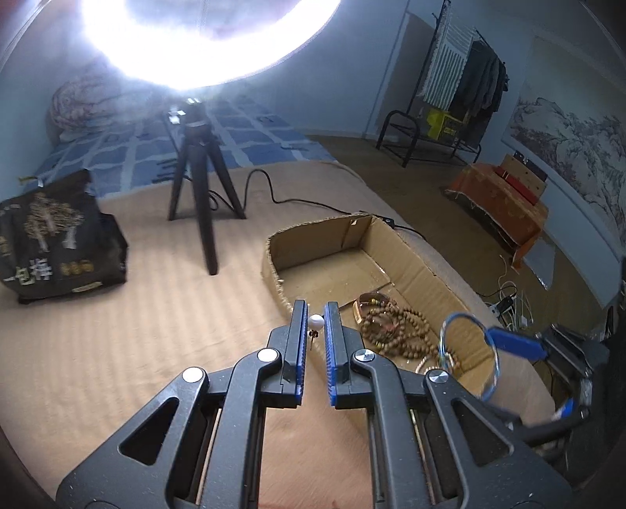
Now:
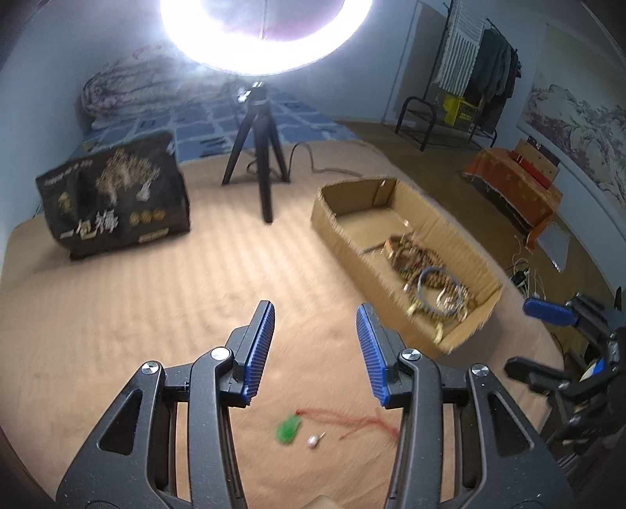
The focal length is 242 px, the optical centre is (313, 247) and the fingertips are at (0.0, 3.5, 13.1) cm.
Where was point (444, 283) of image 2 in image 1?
[426, 351]
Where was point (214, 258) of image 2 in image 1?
[148, 319]
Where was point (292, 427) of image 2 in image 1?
out of view
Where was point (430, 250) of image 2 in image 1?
[411, 310]
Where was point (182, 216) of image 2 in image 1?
[113, 266]
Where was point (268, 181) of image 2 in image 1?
[210, 223]
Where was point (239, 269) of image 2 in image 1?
[173, 336]
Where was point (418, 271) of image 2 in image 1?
[395, 340]
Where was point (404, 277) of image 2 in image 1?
[377, 346]
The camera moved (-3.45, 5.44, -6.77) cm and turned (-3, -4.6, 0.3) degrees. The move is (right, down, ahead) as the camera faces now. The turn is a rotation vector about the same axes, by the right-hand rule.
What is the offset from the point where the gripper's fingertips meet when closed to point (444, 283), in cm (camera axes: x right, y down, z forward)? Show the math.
In image 1: (426, 351)
Lens distortion: too large to triangulate
Estimated depth: about 30.0 cm
Right of the camera: about 18.2 cm
Down from the camera: about 5.0 cm
From the fingertips = (right, down, depth) - fingertips = (18.2, 5.0, 30.0) - (0.0, 3.5, 13.1) = (18.2, 1.5, 16.9) cm
Would closing now pinch that exact spot? no
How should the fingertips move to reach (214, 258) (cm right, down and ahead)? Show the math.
In image 1: (148, 319)
Lens distortion: too large to triangulate
Estimated depth: about 29.3 cm
Right of the camera: about -12.8 cm
Down from the camera: about 1.4 cm
From the fingertips = (right, down, depth) - fingertips = (-12.8, 1.4, 29.3) - (0.0, 3.5, 13.1) = (-12.8, -2.1, 16.2) cm
Would closing now pinch that exact spot? no
